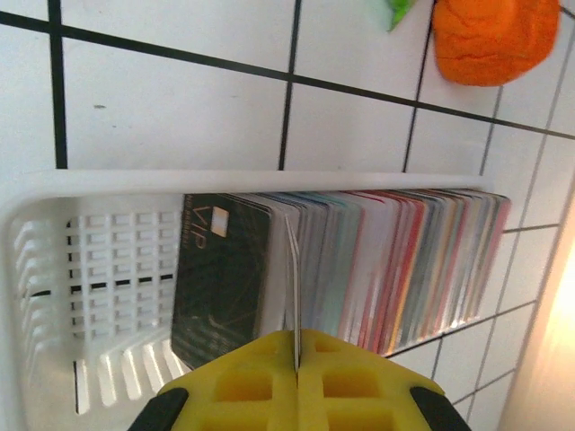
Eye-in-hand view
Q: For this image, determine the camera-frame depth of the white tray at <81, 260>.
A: 14.8 cm
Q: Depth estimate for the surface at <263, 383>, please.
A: 7.1 cm
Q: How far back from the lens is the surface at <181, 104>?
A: 15.4 cm
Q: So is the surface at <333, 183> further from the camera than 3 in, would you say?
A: yes
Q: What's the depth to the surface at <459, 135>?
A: 26.8 cm
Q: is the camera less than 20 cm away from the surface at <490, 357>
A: no
